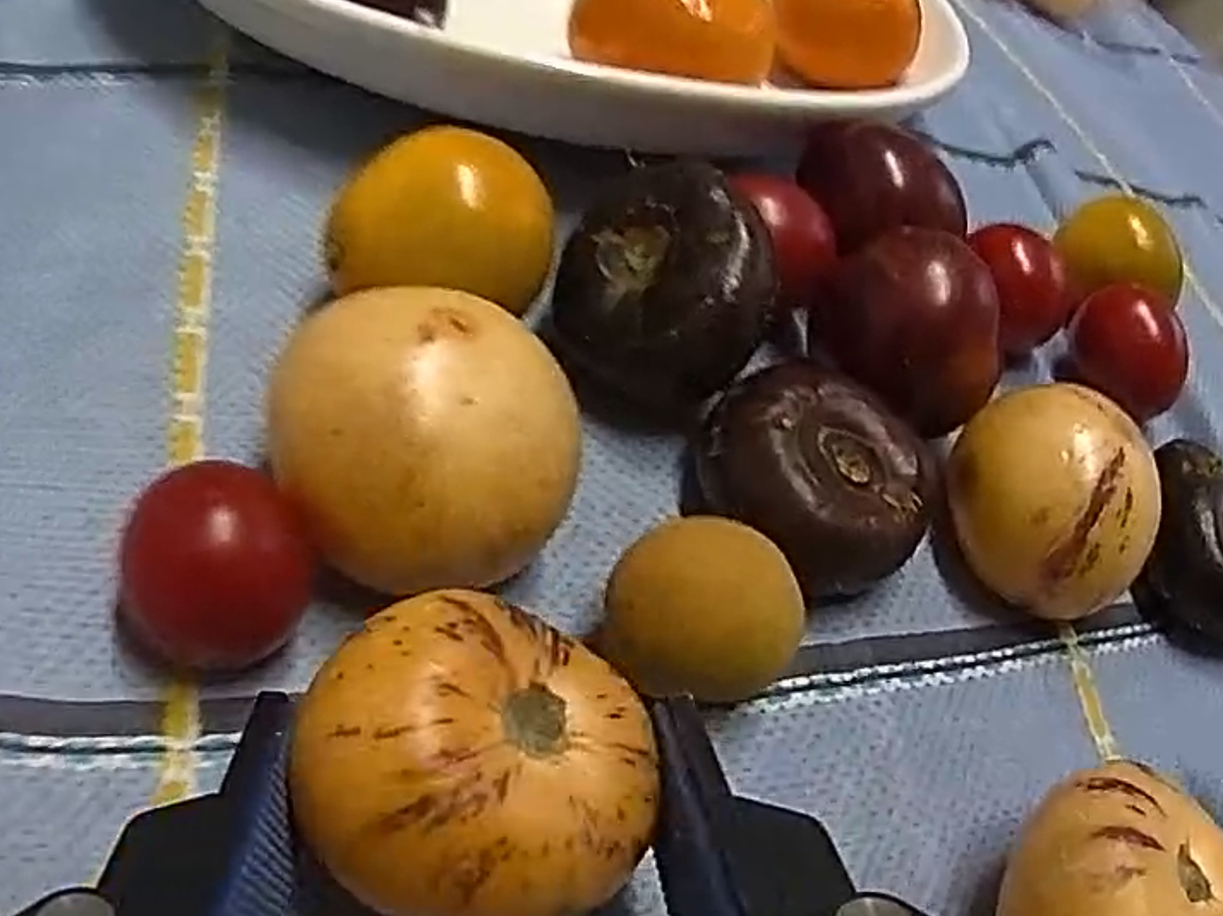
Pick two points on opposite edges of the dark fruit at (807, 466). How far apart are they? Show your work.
Physical size ≈ 4.1 cm
Edge pixels: (723, 396), (910, 553)
Size in pixels = √((910 - 723)² + (553 - 396)²) = 244 px
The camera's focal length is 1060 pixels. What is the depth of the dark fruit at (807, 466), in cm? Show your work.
Depth = focal length · physical size / size in pixels = 1060 · 4.1 / 244 = 17.8 cm
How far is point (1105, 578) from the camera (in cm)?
16.3
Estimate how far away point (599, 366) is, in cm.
18.1
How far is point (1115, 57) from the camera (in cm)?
43.5
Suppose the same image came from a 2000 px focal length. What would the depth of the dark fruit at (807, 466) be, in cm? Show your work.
Depth = focal length · physical size / size in pixels = 2000 · 4.1 / 244 = 33.6 cm
